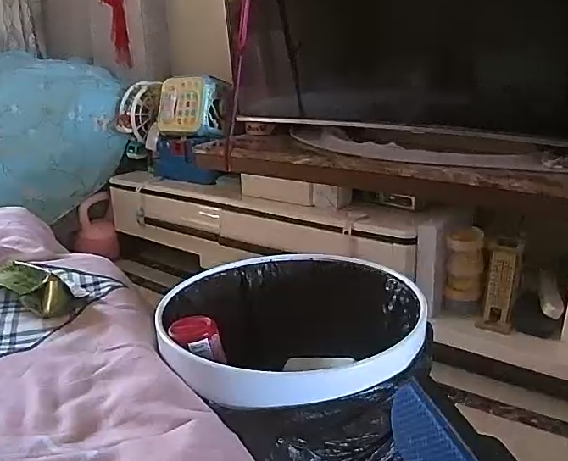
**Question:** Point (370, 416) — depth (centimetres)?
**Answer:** Its depth is about 29.9 centimetres.

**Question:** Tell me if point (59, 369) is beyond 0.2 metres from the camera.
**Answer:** Yes.

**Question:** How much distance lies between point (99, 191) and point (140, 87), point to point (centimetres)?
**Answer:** Somewhere around 39.5 centimetres.

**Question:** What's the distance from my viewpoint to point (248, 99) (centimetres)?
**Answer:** Its depth is about 153.7 centimetres.

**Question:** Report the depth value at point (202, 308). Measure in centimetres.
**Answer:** Its depth is about 41.7 centimetres.

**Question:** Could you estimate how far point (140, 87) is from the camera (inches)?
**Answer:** 68.1 inches from the camera.

